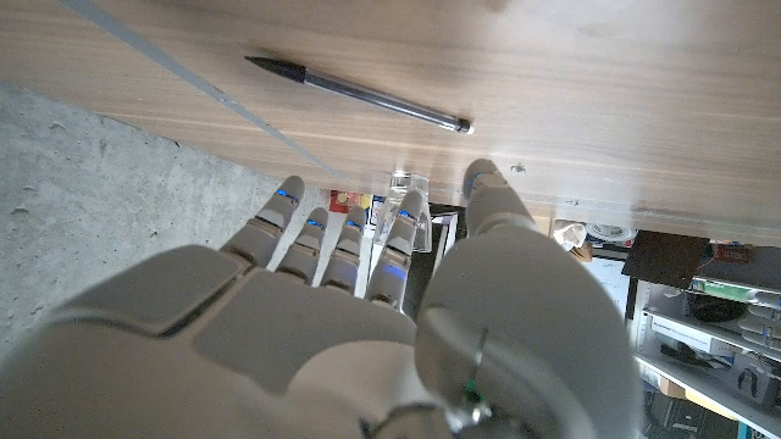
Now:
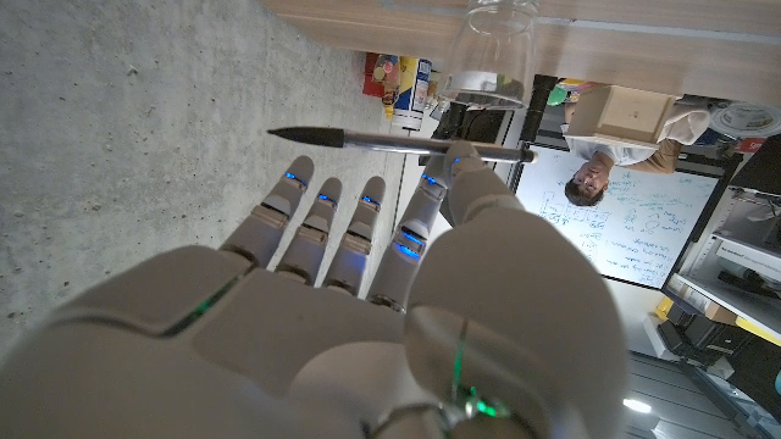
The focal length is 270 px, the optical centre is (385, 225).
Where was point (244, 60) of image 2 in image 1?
[234, 207]
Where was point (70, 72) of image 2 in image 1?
[114, 243]
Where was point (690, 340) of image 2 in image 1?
[657, 421]
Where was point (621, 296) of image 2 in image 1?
hidden
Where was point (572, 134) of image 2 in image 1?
hidden
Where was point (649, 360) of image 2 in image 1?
out of view
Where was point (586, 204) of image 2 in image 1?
hidden
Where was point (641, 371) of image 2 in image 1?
out of view
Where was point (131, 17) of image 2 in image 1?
[161, 199]
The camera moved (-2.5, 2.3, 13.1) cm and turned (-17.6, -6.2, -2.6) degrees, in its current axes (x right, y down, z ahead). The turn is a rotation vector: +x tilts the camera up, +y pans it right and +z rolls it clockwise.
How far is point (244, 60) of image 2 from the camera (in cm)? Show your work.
Same point in image 1: (234, 207)
Lens distortion: small, but non-square pixels can throw off triangulation
Depth ≈ 44.8 cm
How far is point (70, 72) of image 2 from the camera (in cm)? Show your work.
Same point in image 1: (114, 243)
Lens distortion: small, but non-square pixels can throw off triangulation
Depth ≈ 25.1 cm
